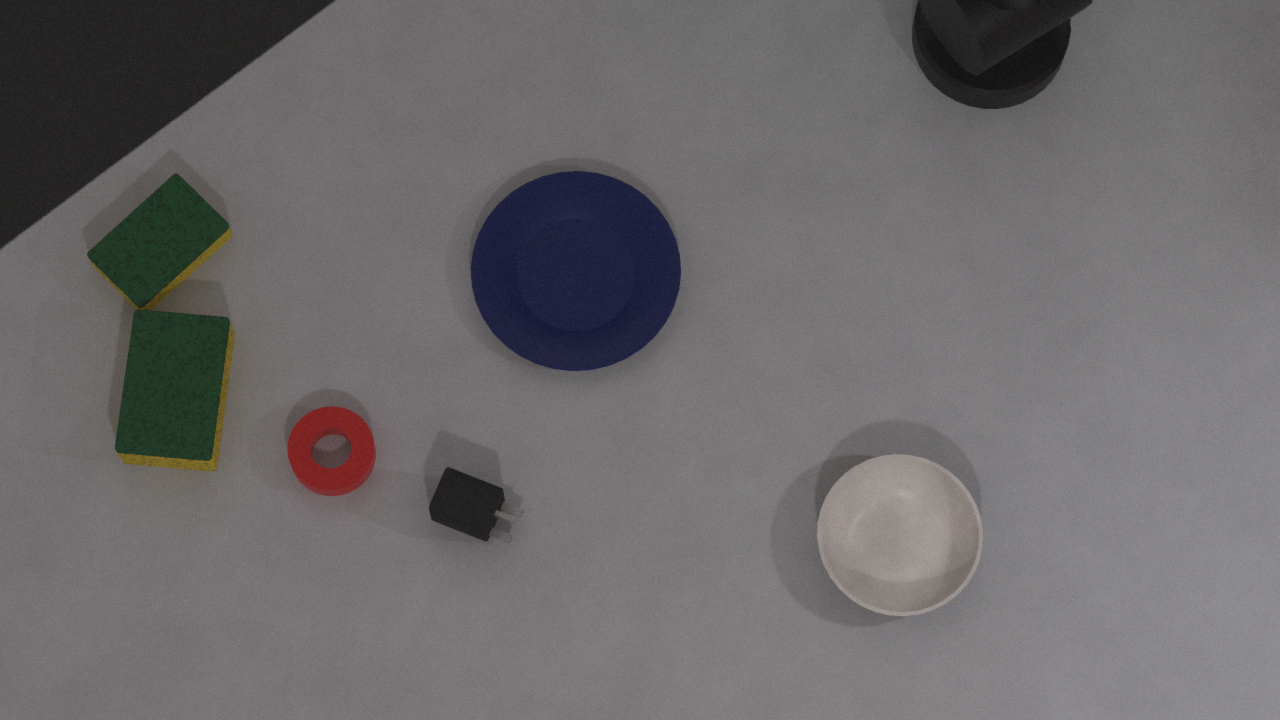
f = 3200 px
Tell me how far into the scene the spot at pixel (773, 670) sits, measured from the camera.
~243 centimetres
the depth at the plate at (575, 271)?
~252 centimetres
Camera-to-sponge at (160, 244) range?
~250 centimetres
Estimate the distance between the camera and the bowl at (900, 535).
~246 centimetres
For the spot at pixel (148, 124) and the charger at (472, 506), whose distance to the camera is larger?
The spot at pixel (148, 124)
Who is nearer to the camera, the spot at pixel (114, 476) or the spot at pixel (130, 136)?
The spot at pixel (114, 476)
